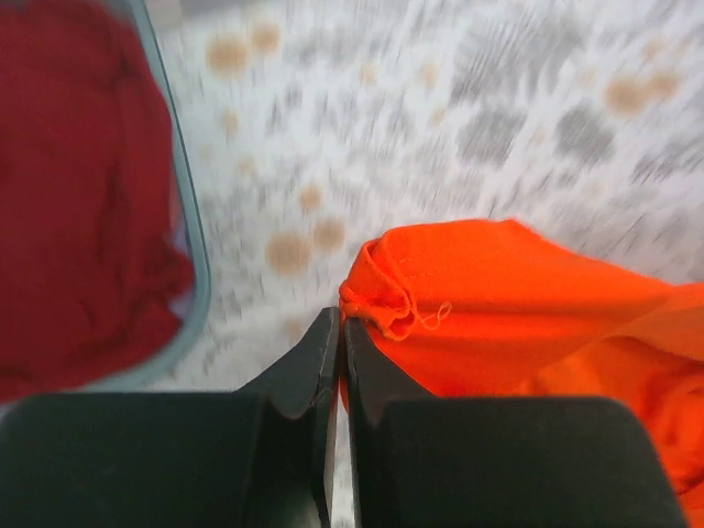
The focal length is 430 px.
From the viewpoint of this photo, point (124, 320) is 0.307m away.
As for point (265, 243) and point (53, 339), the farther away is point (265, 243).
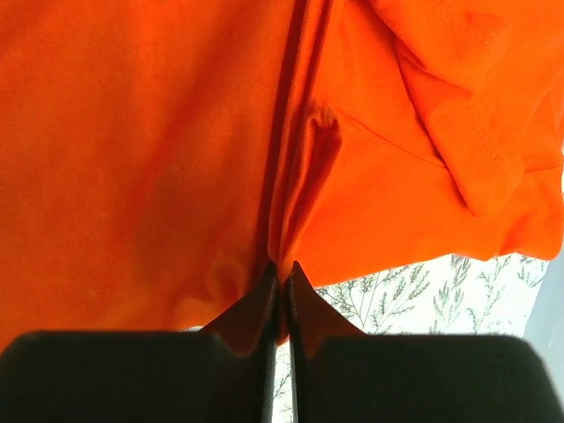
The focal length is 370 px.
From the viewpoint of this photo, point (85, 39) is 0.110m away.
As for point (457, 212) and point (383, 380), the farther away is point (457, 212).
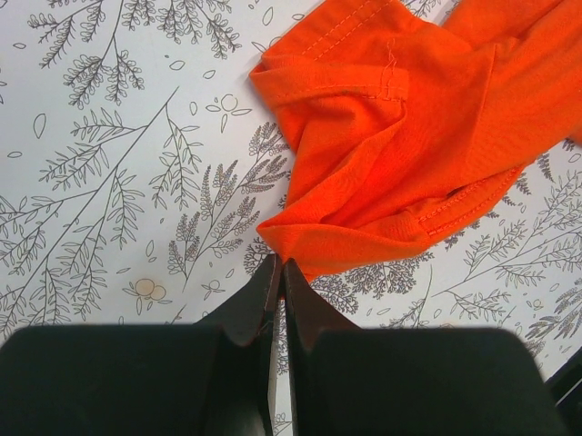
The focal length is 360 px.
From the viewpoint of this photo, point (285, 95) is 0.165m away.
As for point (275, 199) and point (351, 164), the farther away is point (275, 199).
